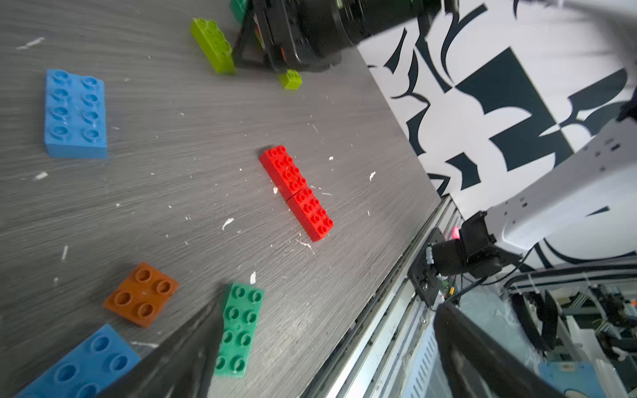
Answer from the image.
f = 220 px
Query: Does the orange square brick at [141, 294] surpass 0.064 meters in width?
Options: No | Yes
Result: No
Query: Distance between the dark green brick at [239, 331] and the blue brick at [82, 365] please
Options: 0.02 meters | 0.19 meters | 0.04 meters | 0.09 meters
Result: 0.09 meters
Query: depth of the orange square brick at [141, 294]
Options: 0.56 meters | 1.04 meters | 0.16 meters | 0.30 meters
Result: 0.16 meters
